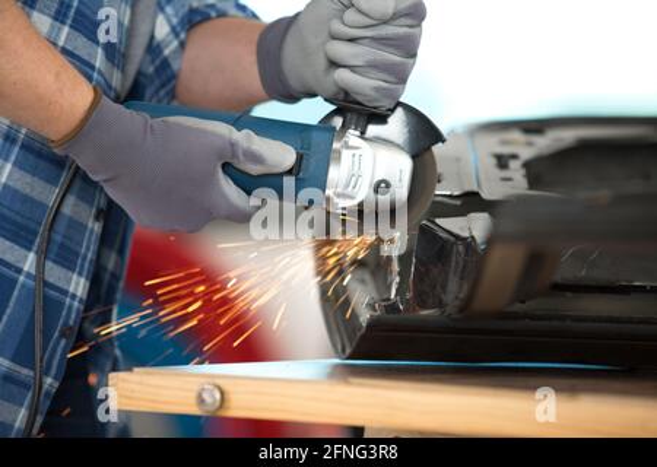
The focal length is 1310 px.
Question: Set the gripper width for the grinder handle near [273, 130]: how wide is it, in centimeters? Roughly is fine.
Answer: approximately 7cm

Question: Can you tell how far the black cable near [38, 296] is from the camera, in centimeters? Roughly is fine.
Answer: approximately 119cm

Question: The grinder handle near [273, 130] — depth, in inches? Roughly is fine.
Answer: approximately 44in

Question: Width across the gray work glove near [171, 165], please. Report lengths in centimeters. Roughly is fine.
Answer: approximately 9cm

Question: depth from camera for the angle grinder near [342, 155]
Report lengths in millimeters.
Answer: approximately 1095mm

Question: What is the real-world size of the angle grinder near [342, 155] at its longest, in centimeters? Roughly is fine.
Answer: approximately 27cm

